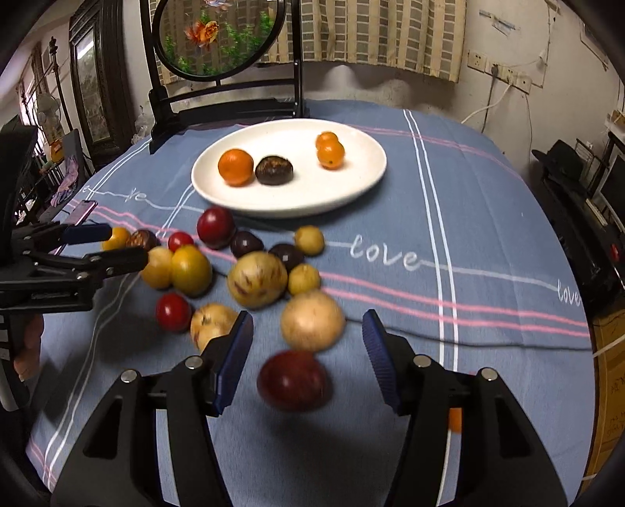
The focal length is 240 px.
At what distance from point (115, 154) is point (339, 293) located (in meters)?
1.726

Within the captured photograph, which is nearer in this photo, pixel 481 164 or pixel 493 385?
pixel 493 385

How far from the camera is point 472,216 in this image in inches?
9.21

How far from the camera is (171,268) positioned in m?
0.180

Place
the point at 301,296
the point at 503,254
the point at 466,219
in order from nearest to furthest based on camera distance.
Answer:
the point at 301,296 → the point at 503,254 → the point at 466,219

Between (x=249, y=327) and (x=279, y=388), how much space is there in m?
0.041

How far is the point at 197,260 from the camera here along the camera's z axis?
0.181 meters

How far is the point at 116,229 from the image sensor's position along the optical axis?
0.213 metres

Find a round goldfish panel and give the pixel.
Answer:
[219,35]

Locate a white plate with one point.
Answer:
[351, 183]

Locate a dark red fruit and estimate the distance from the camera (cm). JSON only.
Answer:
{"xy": [293, 380], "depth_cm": 11.9}

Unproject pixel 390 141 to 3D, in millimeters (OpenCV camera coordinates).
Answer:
(135, -187, 351)

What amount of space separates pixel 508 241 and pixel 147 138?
0.765 meters

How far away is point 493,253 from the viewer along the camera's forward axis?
0.649 feet

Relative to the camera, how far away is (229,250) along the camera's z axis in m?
0.227

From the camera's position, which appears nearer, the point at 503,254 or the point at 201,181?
the point at 503,254

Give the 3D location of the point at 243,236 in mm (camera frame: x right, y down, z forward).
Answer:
(-58, -16, 209)

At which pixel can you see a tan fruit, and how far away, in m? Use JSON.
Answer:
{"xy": [312, 321], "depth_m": 0.149}

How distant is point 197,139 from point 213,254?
13.20 inches

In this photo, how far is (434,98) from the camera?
763mm

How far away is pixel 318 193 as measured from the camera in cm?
27.2
